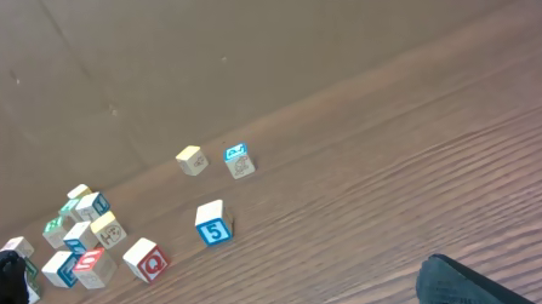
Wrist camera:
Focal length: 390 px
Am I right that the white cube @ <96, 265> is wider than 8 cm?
no
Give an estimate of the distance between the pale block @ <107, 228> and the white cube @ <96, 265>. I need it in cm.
6.8 cm
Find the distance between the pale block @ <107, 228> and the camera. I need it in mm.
487 mm
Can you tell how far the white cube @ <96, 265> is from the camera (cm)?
42.4 cm
